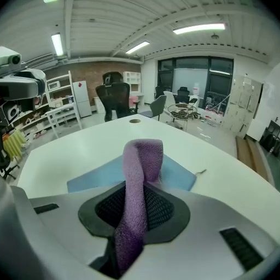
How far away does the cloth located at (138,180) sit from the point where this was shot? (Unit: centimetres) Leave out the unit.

9.3

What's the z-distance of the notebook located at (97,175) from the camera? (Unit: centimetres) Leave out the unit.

13.4

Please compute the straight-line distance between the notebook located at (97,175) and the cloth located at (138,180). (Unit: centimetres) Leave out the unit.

8.9

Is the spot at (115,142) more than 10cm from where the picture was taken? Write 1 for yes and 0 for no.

1

